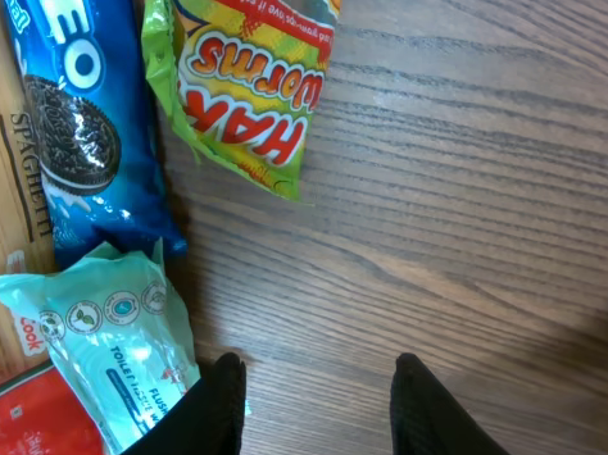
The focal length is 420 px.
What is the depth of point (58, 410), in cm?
20.3
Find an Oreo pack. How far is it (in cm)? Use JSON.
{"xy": [73, 33], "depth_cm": 15.1}
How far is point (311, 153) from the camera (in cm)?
20.6
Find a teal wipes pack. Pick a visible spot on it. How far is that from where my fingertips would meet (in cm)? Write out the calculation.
Where the fingertips would meet: at (309, 376), depth ≈ 9.5 cm
Teal wipes pack: at (108, 309), depth ≈ 17.4 cm
Forward = object depth - fingertip depth = 17.4 - 9.5 = 7.9 cm
Right of the fingertips ≈ -8.5 cm
Down from the fingertips ≈ 0.0 cm
Distance = √(forward² + right² + down²) = √(7.9² + (-8.5)² + 0.0²) = 11.6 cm
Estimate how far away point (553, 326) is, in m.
0.249
